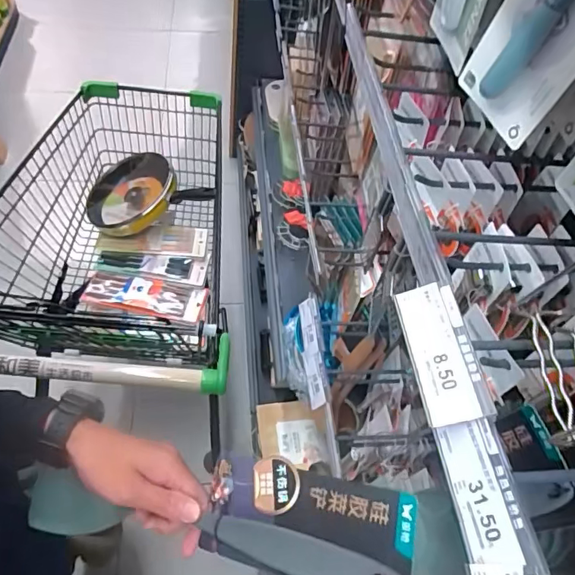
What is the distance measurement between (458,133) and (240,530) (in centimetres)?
48.6

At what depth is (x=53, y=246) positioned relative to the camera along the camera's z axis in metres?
1.170

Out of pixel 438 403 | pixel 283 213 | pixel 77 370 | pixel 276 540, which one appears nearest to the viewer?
pixel 438 403

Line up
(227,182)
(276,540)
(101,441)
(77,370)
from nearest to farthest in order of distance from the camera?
(276,540) < (101,441) < (77,370) < (227,182)

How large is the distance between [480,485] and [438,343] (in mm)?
90

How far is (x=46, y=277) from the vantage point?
3.800 ft

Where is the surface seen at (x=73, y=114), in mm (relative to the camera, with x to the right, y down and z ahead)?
(-546, -442, 1156)

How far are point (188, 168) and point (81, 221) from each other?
35.0cm

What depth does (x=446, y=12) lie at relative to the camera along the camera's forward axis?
1.581 feet

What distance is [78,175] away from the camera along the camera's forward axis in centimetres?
125.1

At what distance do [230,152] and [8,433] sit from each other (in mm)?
2025

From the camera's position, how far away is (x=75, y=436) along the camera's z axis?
15.77 inches

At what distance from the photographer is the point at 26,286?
105.8cm

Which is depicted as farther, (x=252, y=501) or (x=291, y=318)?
(x=291, y=318)

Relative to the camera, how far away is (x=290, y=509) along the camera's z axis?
1.252 feet

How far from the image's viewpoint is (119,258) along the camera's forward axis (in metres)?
1.273

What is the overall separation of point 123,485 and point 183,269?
3.053ft

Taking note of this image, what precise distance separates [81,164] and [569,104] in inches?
46.65

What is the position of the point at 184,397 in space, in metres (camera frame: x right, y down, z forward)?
(-0.291, 0.304, 1.327)

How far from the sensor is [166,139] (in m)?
1.341

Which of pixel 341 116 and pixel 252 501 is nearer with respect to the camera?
pixel 252 501

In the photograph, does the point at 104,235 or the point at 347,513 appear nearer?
the point at 347,513

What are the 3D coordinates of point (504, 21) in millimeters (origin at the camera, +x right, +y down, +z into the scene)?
(179, -222, 396)
